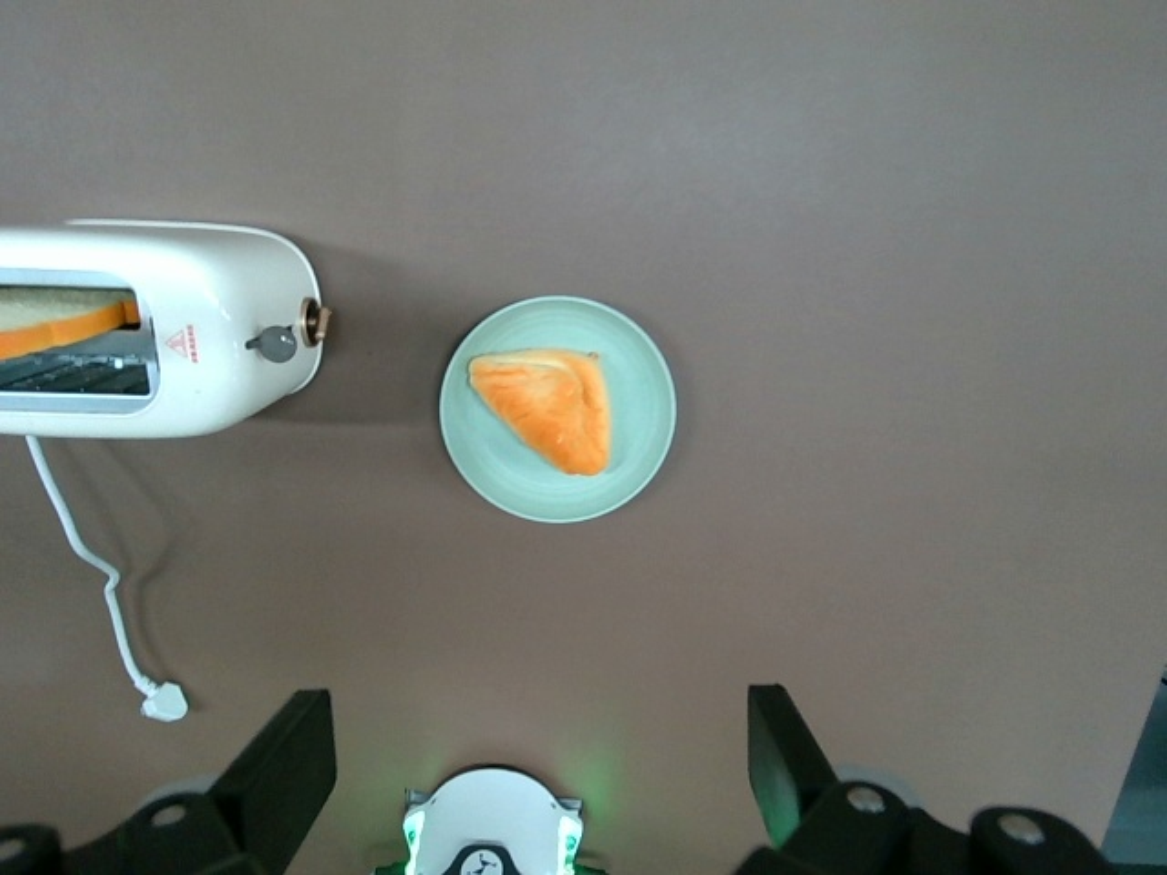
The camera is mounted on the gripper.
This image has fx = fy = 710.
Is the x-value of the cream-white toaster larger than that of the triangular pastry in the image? no
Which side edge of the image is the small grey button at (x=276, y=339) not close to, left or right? right
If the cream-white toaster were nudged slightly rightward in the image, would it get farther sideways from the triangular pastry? no
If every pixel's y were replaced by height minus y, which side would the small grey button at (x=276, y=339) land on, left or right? left
